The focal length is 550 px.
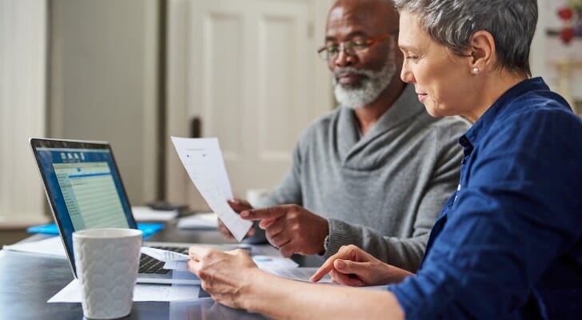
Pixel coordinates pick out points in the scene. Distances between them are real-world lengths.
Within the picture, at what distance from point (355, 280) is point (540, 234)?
0.39m

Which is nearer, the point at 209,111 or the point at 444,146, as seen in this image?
the point at 444,146

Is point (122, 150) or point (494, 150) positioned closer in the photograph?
point (494, 150)

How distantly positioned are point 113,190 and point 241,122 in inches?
71.9

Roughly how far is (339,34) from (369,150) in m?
0.36

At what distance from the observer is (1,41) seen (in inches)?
98.3

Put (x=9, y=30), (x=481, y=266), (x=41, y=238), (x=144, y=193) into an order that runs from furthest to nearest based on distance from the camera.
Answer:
1. (x=144, y=193)
2. (x=9, y=30)
3. (x=41, y=238)
4. (x=481, y=266)

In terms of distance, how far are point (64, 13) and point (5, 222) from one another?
1.09 metres

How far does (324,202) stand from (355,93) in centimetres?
33

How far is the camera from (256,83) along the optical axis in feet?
10.2

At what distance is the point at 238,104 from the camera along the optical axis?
3.09m

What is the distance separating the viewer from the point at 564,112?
67 centimetres

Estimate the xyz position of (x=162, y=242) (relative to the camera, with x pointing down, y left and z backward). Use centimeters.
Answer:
(21, 33, -140)

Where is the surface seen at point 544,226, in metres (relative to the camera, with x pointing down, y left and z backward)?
(0.07, -0.28, -0.60)

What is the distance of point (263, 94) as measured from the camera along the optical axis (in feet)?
10.2

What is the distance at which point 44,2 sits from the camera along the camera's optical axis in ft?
8.46

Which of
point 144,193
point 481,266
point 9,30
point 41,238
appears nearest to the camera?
point 481,266

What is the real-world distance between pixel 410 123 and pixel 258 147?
166 cm

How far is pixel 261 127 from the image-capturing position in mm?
3129

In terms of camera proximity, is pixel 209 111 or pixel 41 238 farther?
pixel 209 111

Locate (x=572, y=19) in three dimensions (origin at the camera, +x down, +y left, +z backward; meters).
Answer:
(-0.81, -1.64, -3.17)

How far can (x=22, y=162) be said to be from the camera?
2527mm

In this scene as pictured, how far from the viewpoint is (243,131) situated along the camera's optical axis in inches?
122
